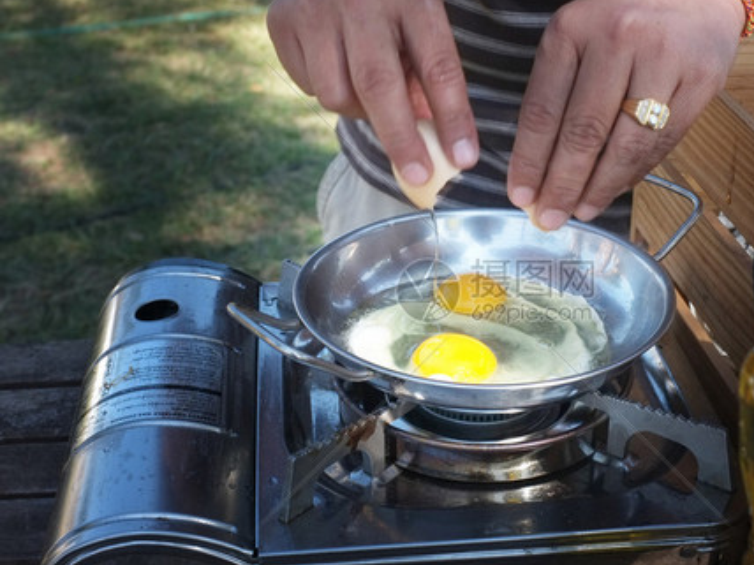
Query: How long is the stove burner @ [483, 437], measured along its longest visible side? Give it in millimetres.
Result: 120 mm
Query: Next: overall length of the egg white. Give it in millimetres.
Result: 133 mm
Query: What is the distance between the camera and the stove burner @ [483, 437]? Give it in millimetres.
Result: 764 mm
